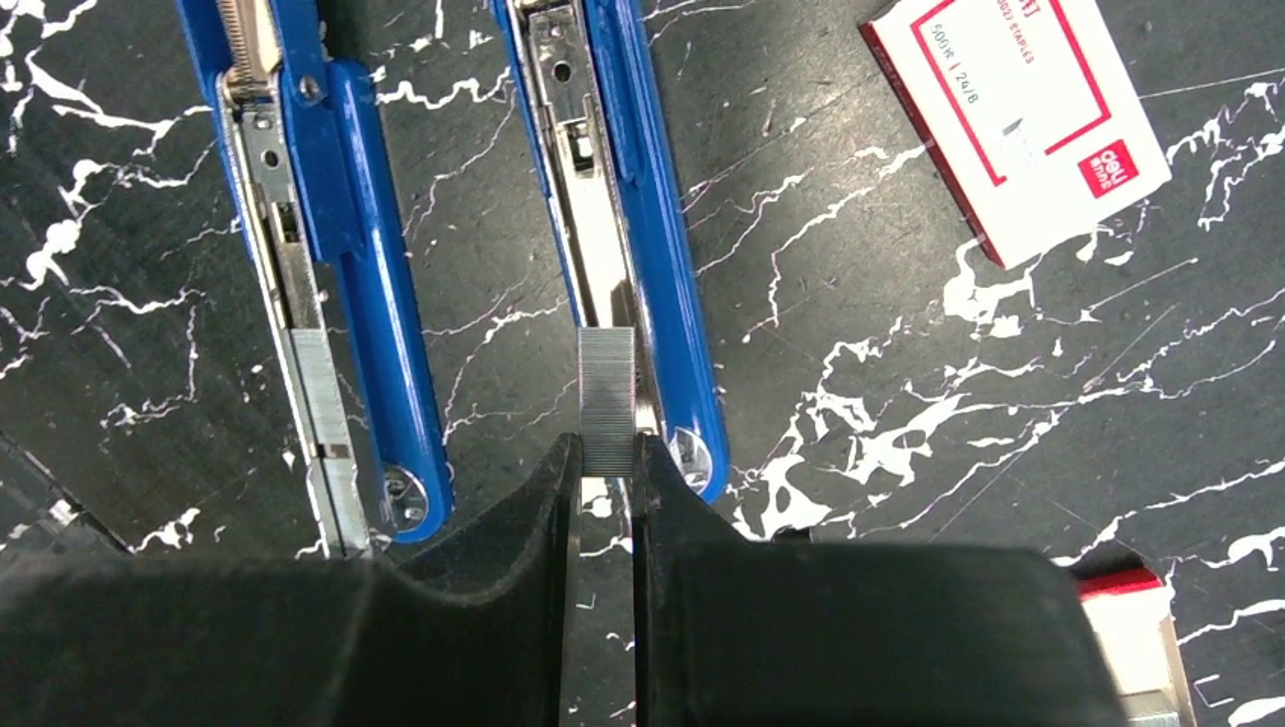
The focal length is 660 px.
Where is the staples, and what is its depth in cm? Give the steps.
Position in the image: (608, 397)
Edge pixels: (607, 327), (607, 476)
Size in pixels = 476 - 327 = 149 px
Physical size ~ 3.3 cm
Depth = focal length * physical size / size in pixels = 660 * 3.3 / 149 = 14.6 cm
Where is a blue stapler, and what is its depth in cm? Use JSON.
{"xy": [667, 258], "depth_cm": 17.1}
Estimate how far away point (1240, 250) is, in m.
0.161
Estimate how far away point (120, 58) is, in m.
0.181
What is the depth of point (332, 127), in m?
0.167
